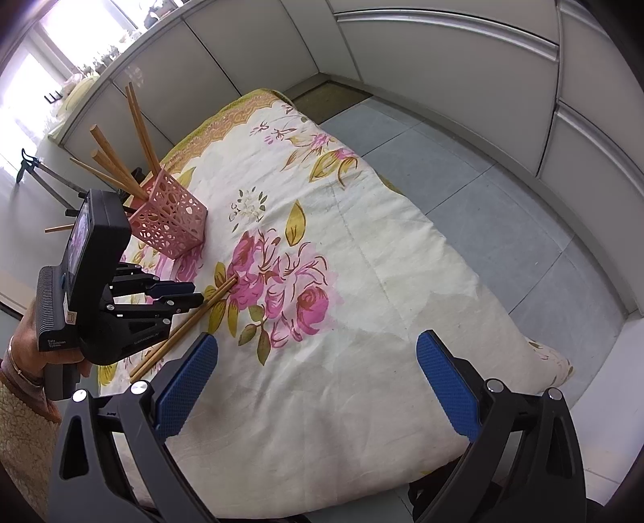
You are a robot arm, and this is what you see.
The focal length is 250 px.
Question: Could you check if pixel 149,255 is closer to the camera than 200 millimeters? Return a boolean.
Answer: false

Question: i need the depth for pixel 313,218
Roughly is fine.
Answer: 244 millimeters

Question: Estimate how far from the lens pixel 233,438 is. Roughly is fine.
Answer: 175 millimeters

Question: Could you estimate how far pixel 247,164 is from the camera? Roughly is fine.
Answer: 351 millimeters

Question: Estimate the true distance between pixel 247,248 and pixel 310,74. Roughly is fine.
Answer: 1209 millimeters

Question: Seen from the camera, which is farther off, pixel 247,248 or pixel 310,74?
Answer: pixel 310,74

